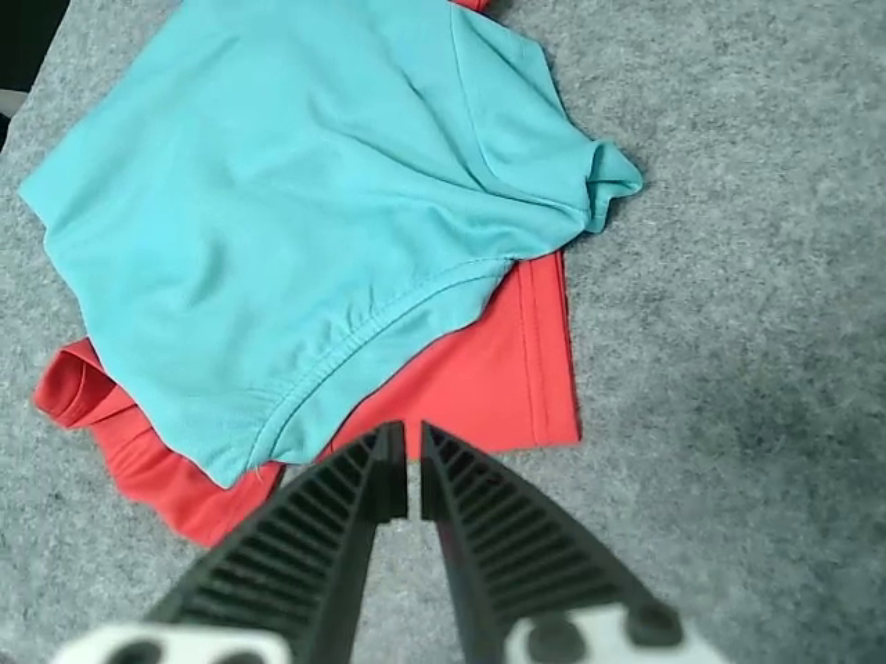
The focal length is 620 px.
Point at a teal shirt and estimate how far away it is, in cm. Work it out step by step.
Location: (303, 208)
Endpoints: (97, 350), (502, 27)
Size in pixels = sqrt((502 - 97)^2 + (350 - 27)^2) = 518 px
Physical size: about 23.3 cm
Depth = focal length * physical size / size in pixels = 620 * 23.3 / 518 = 27.9 cm
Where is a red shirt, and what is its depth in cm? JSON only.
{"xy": [476, 393], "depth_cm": 26.2}
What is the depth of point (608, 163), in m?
0.247
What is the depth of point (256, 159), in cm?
29.8
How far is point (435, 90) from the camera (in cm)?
28.4
